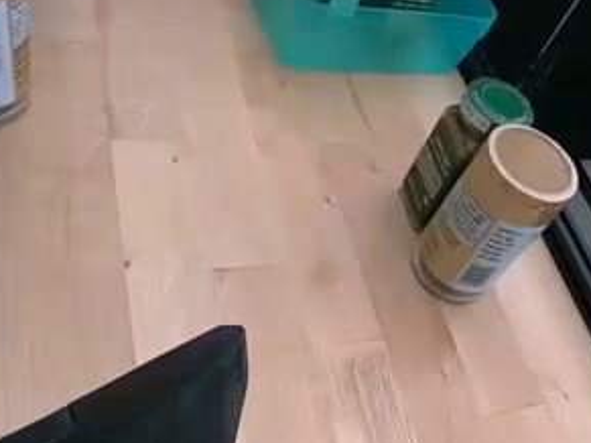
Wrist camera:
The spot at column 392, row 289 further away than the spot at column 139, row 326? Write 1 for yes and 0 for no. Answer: 1
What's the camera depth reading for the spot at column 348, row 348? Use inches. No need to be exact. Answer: 15
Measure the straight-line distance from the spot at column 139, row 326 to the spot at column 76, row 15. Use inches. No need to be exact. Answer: 10
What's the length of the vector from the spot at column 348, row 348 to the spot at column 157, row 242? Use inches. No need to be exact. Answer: 5
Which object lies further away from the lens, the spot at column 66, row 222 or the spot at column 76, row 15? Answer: spot at column 76, row 15
